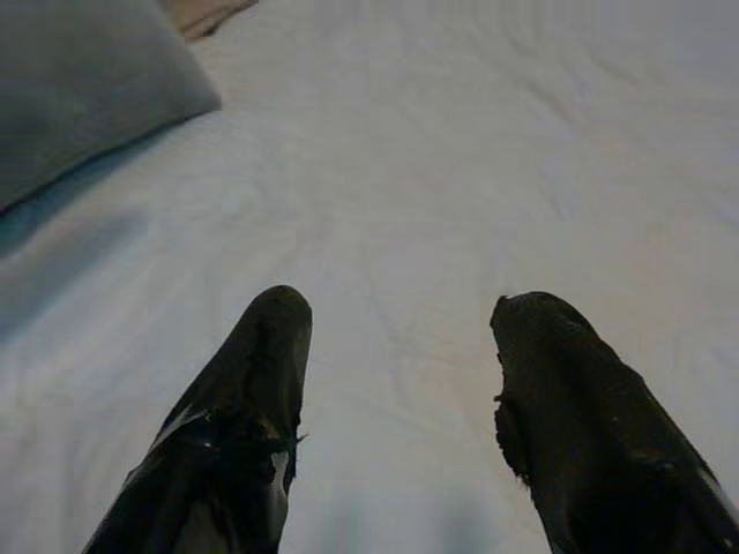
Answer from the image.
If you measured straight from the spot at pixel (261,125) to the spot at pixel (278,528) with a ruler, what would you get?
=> 445 mm
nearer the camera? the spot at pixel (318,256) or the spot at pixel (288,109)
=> the spot at pixel (318,256)
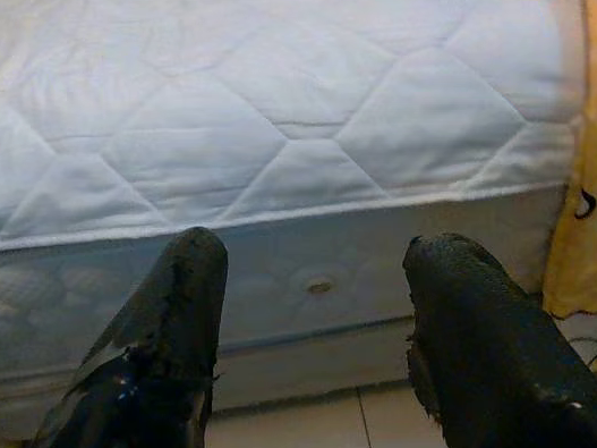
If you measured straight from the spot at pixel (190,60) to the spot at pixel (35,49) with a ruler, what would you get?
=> 181 mm
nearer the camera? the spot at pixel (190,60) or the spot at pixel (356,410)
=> the spot at pixel (190,60)
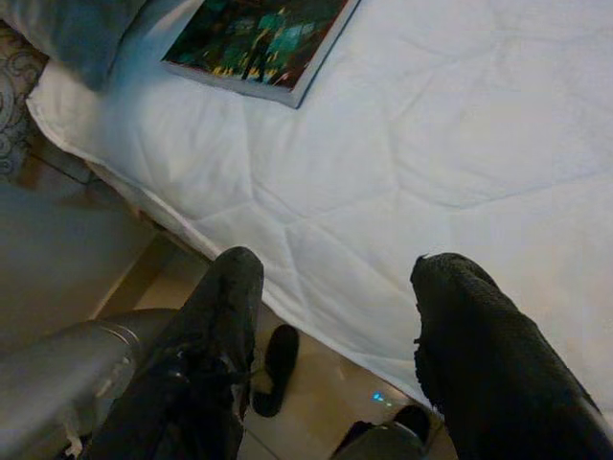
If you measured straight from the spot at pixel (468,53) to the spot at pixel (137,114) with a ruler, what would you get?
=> 289 mm
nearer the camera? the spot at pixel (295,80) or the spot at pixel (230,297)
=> the spot at pixel (230,297)
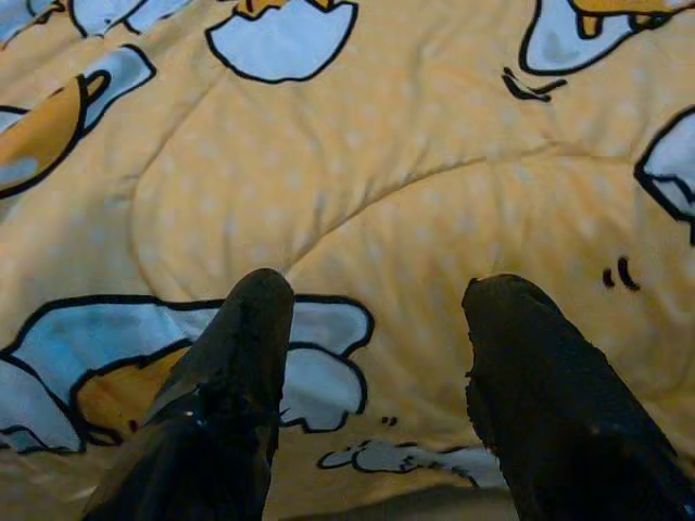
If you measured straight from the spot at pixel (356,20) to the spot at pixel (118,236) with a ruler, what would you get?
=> 256 mm
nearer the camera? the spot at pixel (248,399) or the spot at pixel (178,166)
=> the spot at pixel (248,399)
